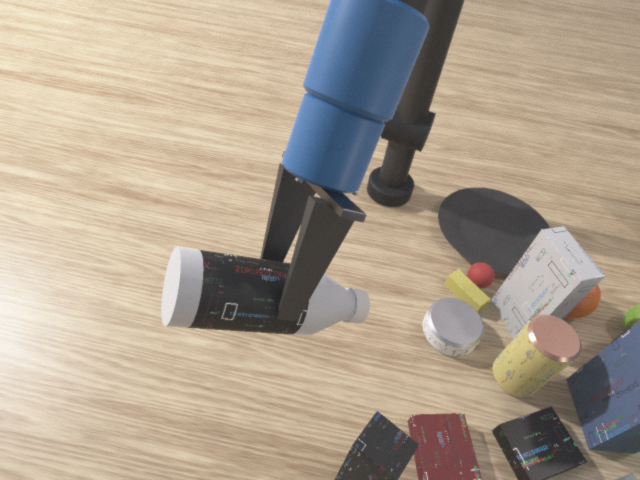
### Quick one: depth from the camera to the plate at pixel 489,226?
33 inches

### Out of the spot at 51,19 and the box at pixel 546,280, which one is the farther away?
the spot at 51,19

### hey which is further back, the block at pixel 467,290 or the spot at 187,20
the spot at 187,20

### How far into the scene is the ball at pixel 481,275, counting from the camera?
28 inches

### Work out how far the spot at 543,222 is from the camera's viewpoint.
33 inches

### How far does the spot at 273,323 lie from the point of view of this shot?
13 inches

